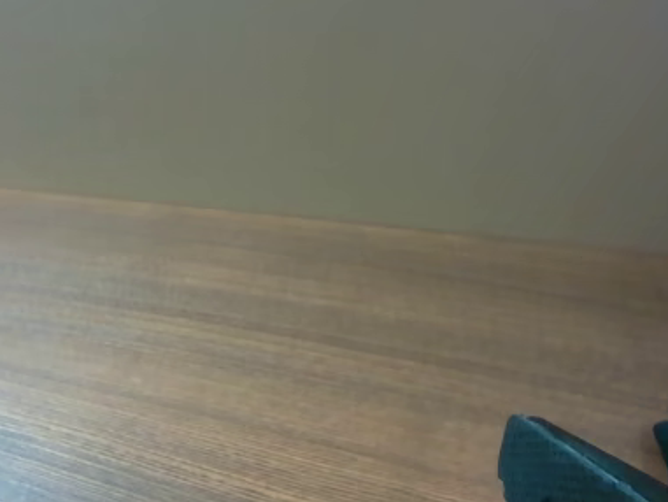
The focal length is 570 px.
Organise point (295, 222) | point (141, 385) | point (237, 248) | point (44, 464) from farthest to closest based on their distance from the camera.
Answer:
point (295, 222), point (237, 248), point (141, 385), point (44, 464)

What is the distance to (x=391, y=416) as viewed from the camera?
0.373 m

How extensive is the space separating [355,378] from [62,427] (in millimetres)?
197

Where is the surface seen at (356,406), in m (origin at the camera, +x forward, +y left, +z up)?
(0.379, -0.013, -0.100)

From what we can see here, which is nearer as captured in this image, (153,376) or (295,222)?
(153,376)

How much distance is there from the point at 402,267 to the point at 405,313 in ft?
0.263

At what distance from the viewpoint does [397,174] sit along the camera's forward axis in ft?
1.977

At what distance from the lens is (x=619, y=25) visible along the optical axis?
505 millimetres

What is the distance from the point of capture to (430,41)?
53.7 centimetres

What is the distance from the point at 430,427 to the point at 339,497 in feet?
0.265

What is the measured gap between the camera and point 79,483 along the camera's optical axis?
306 mm

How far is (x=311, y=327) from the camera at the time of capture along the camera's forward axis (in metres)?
0.457

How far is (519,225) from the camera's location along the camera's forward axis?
604 mm

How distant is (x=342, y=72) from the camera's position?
564mm

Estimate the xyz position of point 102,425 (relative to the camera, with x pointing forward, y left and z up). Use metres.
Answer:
(0.347, 0.147, -0.112)

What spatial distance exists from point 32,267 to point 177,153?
0.211 m

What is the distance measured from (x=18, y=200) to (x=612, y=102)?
663 mm

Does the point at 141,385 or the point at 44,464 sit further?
the point at 141,385

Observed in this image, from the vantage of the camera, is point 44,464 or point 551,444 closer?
point 551,444

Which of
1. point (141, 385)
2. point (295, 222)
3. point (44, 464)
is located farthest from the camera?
point (295, 222)

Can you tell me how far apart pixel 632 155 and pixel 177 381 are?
0.442m

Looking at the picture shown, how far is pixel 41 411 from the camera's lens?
1.161 ft

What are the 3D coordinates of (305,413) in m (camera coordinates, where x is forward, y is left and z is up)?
(0.370, 0.019, -0.104)
